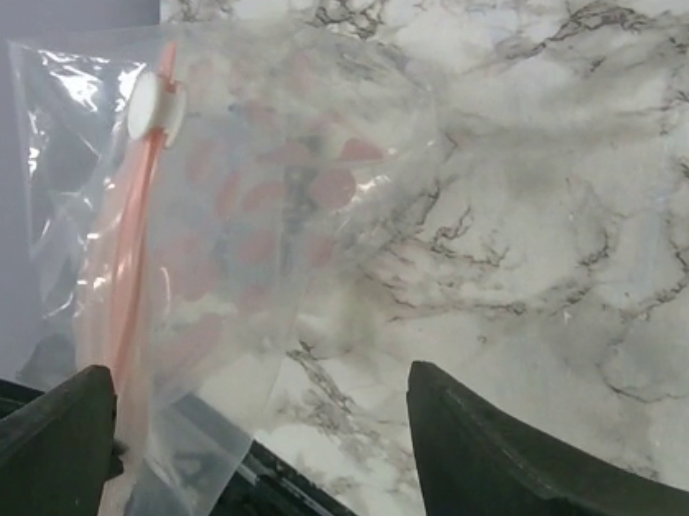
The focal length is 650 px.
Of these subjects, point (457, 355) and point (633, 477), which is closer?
point (633, 477)

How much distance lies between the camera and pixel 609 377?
11.65 inches

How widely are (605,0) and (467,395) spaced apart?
0.236 metres

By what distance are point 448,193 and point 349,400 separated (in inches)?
6.31

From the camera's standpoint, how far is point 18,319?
2.141 feet

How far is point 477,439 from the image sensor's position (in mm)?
98

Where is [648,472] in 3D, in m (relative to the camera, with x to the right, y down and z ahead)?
(0.130, 0.092, 0.283)

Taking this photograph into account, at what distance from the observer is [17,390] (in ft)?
0.569

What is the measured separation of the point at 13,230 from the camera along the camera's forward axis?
0.636m

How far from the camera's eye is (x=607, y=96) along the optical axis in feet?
0.960

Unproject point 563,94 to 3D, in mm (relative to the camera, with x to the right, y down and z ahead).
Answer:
(99, -74, 309)

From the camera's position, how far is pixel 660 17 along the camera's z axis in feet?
0.903

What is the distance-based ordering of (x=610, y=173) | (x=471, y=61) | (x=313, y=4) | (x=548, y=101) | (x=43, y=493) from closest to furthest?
(x=43, y=493) → (x=610, y=173) → (x=548, y=101) → (x=471, y=61) → (x=313, y=4)

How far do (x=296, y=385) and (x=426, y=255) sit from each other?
6.63 inches

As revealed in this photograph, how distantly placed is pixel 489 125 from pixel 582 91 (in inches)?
2.05

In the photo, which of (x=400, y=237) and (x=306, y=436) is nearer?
(x=400, y=237)

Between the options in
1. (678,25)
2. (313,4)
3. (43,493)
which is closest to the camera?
(43,493)

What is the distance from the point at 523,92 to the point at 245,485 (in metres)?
0.387

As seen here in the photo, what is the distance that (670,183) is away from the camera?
0.274 metres

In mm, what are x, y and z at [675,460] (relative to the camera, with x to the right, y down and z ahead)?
(137, 84, 274)

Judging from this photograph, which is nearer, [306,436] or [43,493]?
[43,493]

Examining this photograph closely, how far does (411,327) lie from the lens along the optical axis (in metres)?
0.390
